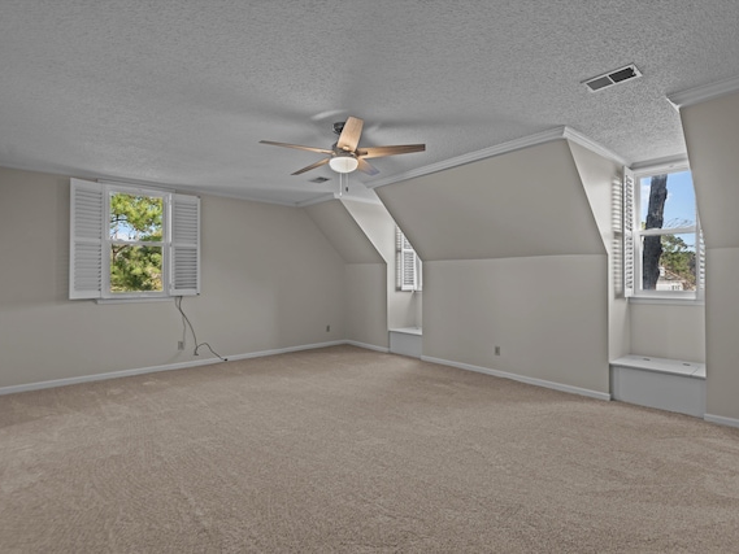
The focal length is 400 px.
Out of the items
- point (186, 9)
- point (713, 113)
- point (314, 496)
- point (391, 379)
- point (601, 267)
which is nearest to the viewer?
point (186, 9)

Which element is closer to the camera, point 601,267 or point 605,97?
point 605,97

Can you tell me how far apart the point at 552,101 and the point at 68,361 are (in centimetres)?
563

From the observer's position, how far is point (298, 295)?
683 cm

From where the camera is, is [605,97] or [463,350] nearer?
[605,97]

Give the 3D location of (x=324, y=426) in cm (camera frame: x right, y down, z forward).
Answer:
(-38, 126, 340)

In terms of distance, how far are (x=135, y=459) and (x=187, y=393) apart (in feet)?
5.28

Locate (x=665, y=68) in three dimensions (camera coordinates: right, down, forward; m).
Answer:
(1.75, -1.23, 2.35)

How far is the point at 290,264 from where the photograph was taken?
6.74 metres

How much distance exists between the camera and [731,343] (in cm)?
324

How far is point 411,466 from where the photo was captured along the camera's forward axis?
8.75ft

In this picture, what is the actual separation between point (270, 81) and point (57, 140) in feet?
8.00

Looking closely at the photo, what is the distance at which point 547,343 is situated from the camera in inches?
177

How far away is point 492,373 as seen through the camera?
16.5 ft

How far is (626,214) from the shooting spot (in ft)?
13.9

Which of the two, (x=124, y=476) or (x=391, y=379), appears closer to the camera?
(x=124, y=476)

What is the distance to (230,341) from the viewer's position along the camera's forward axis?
607 centimetres

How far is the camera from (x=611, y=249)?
13.3ft

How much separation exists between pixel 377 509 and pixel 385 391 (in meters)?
2.21

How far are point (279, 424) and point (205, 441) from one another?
0.60 meters

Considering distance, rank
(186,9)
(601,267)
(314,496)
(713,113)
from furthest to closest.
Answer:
(601,267) → (713,113) → (314,496) → (186,9)

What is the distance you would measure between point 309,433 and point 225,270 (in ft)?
11.5

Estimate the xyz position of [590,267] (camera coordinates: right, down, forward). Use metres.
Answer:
(2.31, -0.10, 4.18)
